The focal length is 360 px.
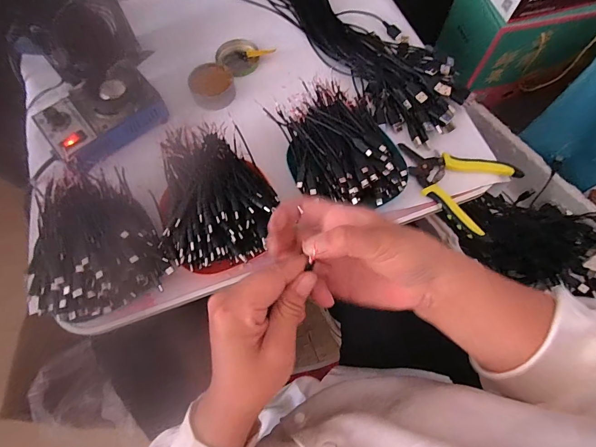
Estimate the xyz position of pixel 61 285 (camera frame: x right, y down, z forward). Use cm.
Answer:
(-24.7, 6.5, 37.7)

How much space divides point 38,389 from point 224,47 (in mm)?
657

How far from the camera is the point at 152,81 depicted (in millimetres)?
549

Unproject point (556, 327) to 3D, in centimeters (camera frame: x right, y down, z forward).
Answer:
(20.2, 8.1, 28.2)

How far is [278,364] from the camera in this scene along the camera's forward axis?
244mm

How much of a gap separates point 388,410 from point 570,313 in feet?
0.539

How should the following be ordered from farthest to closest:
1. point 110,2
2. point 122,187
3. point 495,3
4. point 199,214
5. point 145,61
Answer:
1. point 495,3
2. point 145,61
3. point 110,2
4. point 122,187
5. point 199,214

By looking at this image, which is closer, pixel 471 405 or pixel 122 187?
pixel 471 405

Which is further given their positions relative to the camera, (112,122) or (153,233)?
(112,122)

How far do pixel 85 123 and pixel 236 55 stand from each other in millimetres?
241

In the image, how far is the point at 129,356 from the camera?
500 mm

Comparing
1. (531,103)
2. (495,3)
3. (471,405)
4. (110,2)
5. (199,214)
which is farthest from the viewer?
(531,103)

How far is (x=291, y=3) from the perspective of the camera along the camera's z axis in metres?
0.602

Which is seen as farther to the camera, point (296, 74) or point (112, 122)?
point (296, 74)

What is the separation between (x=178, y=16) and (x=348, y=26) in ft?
0.920

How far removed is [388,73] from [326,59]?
102 mm

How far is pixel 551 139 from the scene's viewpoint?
28.16 inches

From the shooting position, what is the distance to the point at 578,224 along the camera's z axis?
26.97 inches

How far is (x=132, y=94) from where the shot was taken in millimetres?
483

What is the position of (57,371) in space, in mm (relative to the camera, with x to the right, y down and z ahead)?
(-438, 269, 657)

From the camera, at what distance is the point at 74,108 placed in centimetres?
48.2

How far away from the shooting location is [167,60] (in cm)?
57.3

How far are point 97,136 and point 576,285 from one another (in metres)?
0.765
